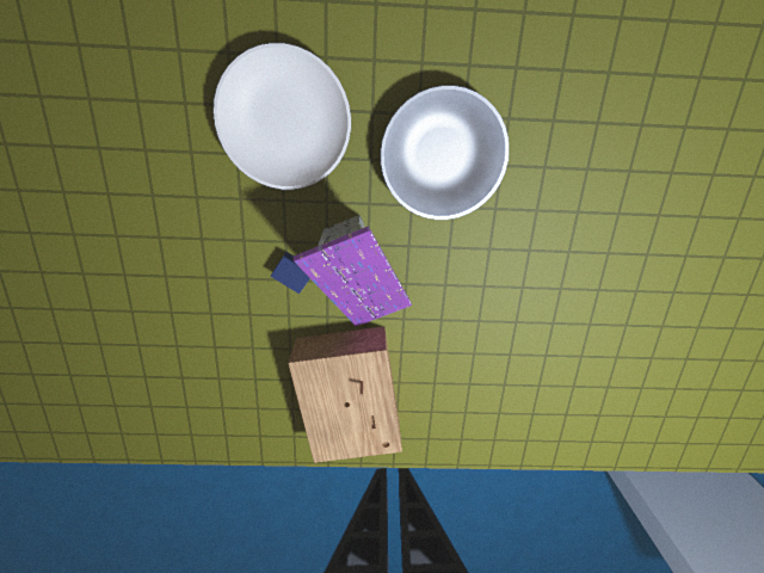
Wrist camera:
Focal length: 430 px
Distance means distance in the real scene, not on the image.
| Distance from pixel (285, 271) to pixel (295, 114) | 17.3 centimeters |
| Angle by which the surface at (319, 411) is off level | 0 deg |
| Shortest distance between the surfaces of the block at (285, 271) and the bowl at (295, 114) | 7.8 centimeters |
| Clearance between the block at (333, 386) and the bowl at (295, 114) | 19.3 centimeters |
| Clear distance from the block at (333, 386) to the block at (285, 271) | 6.9 centimeters |
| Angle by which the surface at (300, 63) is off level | 42 deg |
